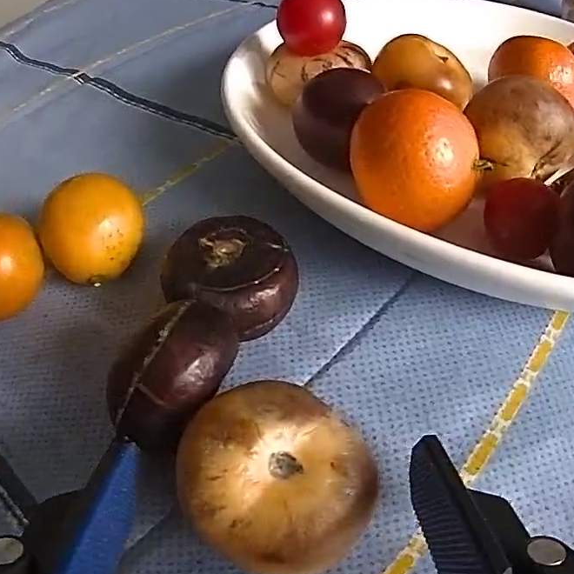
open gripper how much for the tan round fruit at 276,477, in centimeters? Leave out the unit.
4.2
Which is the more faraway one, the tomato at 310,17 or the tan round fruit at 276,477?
tomato
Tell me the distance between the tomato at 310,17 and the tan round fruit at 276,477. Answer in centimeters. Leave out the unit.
17.3
